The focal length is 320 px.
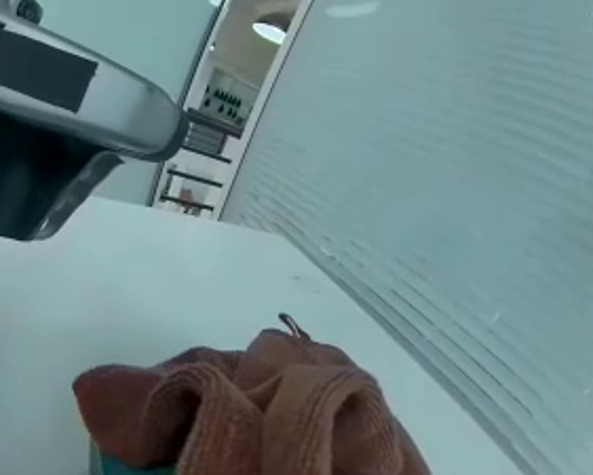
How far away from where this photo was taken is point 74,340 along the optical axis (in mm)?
195

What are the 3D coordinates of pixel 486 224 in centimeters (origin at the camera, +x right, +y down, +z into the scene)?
(25.7, -2.4, 40.7)

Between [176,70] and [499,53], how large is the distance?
1473 millimetres

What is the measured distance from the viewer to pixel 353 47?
0.66m

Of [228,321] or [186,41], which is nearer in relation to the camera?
[228,321]

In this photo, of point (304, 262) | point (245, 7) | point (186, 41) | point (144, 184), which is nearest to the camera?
point (304, 262)

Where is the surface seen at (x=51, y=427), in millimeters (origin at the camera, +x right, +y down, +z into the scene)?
(-138, 102, 127)

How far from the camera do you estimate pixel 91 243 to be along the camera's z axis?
33.6 cm

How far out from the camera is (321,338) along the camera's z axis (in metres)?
0.36

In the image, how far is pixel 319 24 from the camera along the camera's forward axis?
76.6 cm

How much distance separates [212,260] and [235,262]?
0.127 feet

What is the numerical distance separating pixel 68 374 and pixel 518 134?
558 millimetres

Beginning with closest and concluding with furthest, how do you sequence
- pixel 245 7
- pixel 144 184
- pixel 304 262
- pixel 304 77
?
pixel 304 262 → pixel 304 77 → pixel 144 184 → pixel 245 7

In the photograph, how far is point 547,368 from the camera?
0.995ft

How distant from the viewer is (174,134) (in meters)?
0.13

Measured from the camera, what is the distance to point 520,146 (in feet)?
1.28

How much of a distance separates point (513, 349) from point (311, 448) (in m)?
0.39

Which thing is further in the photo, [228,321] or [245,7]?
[245,7]

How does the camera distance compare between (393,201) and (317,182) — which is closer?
(393,201)

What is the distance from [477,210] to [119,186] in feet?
5.39

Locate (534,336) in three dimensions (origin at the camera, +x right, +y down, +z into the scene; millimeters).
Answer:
(291, 106, 326)

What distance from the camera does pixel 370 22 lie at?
0.64 meters

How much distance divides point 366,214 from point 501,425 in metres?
0.39
